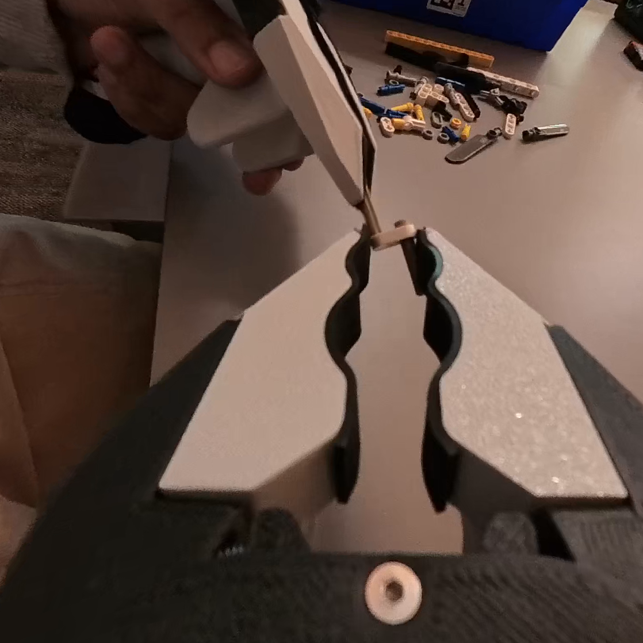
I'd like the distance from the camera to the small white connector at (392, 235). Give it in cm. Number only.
14

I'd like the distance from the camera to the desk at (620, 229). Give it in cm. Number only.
29

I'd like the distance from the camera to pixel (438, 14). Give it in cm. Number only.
40

